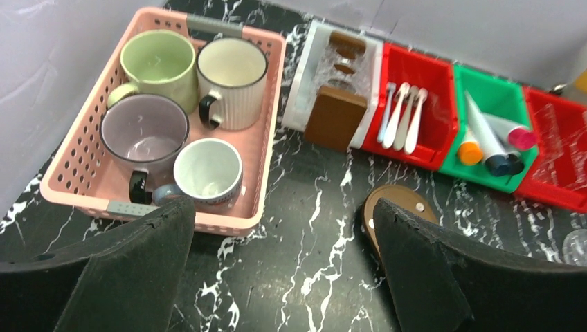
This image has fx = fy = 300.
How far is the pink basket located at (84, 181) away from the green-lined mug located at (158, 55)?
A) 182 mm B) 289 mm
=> A
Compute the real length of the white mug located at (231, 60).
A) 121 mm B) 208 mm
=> A
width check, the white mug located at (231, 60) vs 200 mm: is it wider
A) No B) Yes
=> A
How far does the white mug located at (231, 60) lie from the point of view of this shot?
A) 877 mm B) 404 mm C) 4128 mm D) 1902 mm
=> B
